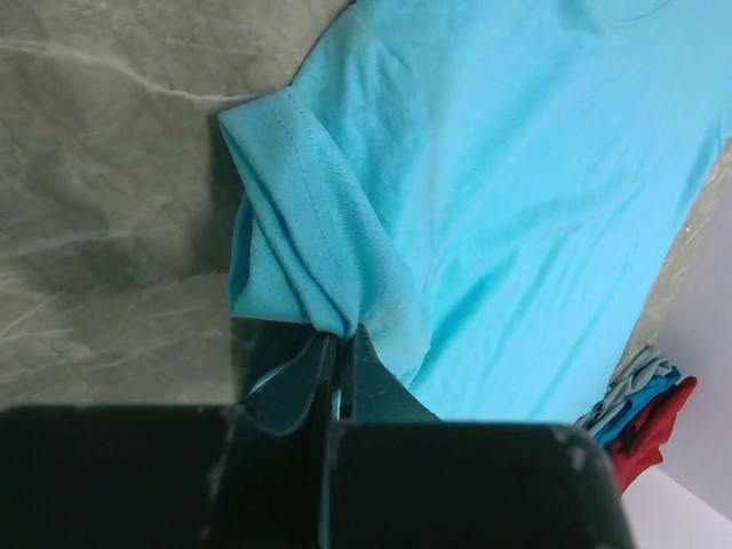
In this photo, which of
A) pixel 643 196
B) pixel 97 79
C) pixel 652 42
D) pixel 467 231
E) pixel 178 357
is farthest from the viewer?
pixel 643 196

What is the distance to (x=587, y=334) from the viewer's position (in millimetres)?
444

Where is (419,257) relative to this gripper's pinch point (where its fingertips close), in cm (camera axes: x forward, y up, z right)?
(4.9, 2.6, 3.0)

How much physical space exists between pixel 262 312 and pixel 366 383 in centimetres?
5.7

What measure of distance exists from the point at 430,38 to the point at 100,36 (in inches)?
4.05

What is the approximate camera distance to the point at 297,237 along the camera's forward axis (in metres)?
0.130

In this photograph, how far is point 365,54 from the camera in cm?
13.9

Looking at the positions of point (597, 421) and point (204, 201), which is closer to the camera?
point (204, 201)

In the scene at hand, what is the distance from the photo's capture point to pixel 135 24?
3.98 inches

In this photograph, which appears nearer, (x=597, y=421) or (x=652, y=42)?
(x=652, y=42)

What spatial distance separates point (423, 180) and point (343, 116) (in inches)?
1.76

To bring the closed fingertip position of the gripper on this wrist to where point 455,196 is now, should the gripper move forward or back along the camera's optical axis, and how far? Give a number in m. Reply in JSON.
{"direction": "forward", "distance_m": 0.053}

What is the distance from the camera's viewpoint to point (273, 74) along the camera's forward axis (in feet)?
0.416

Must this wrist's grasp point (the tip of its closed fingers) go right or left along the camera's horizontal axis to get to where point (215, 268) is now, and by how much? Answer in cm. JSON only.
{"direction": "left", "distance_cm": 4.2}

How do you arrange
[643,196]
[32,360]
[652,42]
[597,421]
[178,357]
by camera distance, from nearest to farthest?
1. [32,360]
2. [178,357]
3. [652,42]
4. [643,196]
5. [597,421]

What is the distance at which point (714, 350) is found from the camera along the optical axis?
2.209ft

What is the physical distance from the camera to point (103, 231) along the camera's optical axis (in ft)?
0.388

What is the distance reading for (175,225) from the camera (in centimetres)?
13.0

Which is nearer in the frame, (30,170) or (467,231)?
(30,170)

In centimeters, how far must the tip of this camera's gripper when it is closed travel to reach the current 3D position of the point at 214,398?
6.4

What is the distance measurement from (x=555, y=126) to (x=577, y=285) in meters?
0.171

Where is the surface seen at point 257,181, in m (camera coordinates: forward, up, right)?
(0.127, 0.027, -0.030)

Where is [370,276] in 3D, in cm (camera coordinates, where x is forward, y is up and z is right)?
(14.3, 0.0, 0.2)

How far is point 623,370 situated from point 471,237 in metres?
0.616

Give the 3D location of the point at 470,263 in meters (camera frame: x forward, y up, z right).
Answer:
(0.241, 0.007, 0.057)

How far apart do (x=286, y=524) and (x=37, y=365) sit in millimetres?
104

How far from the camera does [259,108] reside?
12.3cm
